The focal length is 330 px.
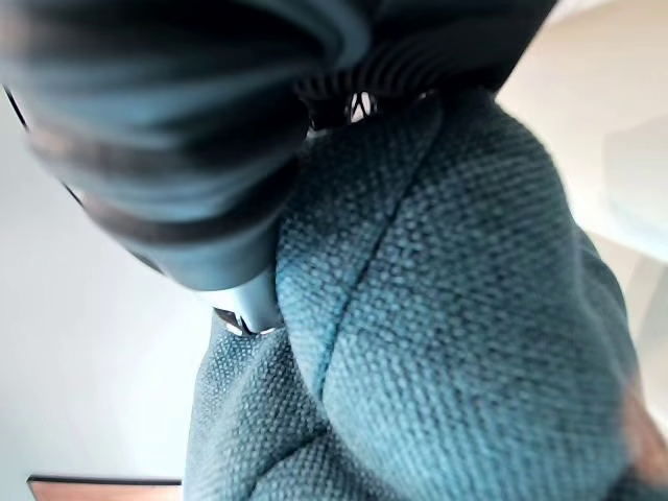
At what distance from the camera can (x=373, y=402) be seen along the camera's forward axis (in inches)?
2.47

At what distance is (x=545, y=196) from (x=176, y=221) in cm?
7.0

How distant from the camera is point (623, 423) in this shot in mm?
58

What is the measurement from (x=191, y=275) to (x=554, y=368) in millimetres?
72

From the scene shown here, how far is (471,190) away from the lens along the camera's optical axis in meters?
0.061

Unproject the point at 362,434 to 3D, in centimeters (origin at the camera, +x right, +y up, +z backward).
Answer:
(0.9, -3.3, -6.6)

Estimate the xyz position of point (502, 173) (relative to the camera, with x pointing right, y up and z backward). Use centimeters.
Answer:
(3.4, 1.7, -6.1)

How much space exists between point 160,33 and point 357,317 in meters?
0.054

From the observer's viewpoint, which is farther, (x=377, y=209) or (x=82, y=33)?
(x=377, y=209)

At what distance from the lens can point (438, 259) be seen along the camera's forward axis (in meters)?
0.061

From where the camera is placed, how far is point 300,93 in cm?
6.3

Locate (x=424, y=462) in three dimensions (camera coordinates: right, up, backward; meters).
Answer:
(0.019, -0.035, -0.060)

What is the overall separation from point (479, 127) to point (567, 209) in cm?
2.4

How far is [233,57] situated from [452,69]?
43mm

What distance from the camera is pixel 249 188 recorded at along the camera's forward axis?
6.2cm

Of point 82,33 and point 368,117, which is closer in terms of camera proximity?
point 82,33

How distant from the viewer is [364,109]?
0.255 feet

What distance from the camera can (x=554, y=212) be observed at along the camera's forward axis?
62 mm

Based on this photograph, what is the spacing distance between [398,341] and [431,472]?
2.4 cm

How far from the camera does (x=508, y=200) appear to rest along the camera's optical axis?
0.061m
